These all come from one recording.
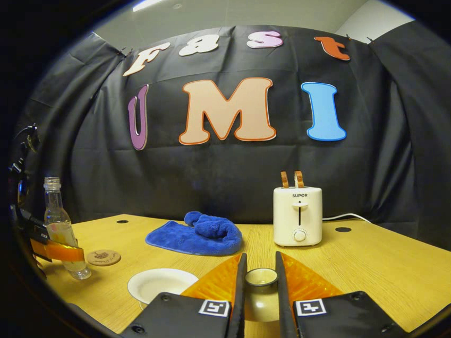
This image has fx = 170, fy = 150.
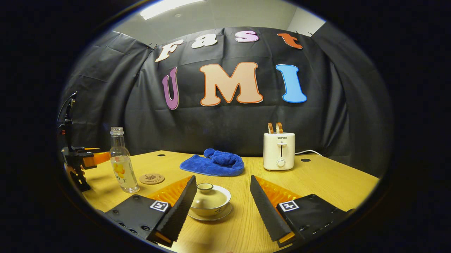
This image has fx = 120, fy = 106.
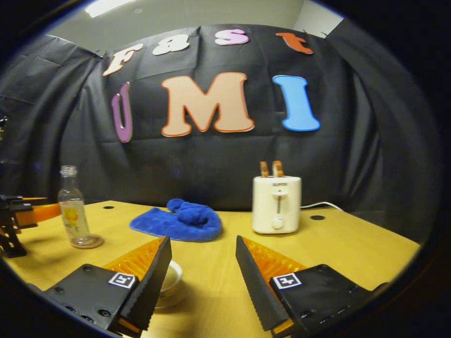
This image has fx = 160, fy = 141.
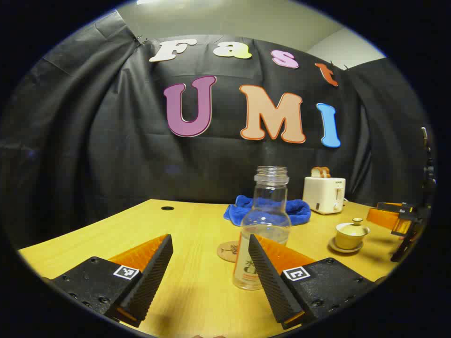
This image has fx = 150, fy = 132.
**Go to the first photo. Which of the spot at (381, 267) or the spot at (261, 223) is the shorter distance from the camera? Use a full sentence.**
Of the spot at (381, 267) and the spot at (261, 223), the camera is closer to the spot at (381, 267).

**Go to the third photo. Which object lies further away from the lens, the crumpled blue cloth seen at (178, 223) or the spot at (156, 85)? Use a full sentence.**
Between the spot at (156, 85) and the crumpled blue cloth seen at (178, 223), the one that lies farther from the camera is the spot at (156, 85).

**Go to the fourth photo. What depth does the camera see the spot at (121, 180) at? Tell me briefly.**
The spot at (121, 180) sits 57.6 centimeters from the camera.

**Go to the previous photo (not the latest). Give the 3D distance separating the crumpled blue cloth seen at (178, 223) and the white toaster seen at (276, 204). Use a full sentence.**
A straight line from the crumpled blue cloth seen at (178, 223) to the white toaster seen at (276, 204) would be 31.2 centimeters long.

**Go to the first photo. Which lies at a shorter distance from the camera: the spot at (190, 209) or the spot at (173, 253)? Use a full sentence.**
Of the spot at (173, 253) and the spot at (190, 209), the one nearer the lens is the spot at (173, 253).

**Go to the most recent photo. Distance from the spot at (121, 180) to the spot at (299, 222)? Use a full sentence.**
The vector from the spot at (299, 222) to the spot at (121, 180) has a length of 73.5 centimeters.

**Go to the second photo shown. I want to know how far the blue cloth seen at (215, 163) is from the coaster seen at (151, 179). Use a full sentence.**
The straight-line distance between the blue cloth seen at (215, 163) and the coaster seen at (151, 179) is 32.1 centimeters.

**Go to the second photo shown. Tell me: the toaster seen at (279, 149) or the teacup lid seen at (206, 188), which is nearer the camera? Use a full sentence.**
When the toaster seen at (279, 149) and the teacup lid seen at (206, 188) are compared by distance to the camera, the closer is the teacup lid.

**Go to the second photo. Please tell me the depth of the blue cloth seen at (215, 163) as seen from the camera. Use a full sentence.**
The estimated depth of the blue cloth seen at (215, 163) from the camera is 54.8 centimeters.

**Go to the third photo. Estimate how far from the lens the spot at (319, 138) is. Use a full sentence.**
The spot at (319, 138) has a depth from the camera of 59.3 centimeters.

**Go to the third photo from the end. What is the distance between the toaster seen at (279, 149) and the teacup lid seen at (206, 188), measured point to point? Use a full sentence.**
The straight-line distance between the toaster seen at (279, 149) and the teacup lid seen at (206, 188) is 37.4 centimeters.

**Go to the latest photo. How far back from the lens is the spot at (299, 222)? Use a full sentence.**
The estimated depth of the spot at (299, 222) from the camera is 37.8 centimeters.

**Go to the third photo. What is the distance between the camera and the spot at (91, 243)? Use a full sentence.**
Looking through the camera, the spot at (91, 243) is about 24.1 centimeters away.

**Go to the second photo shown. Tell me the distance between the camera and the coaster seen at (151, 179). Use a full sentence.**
Seen from the camera, the coaster seen at (151, 179) lies at a depth of 31.2 centimeters.

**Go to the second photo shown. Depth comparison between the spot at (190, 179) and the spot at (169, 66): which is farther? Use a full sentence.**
For the spot at (190, 179) versus the spot at (169, 66), the deeper object is the spot at (169, 66).

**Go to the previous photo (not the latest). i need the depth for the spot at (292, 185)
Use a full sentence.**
The spot at (292, 185) lies at roughly 39.9 centimeters from the camera.

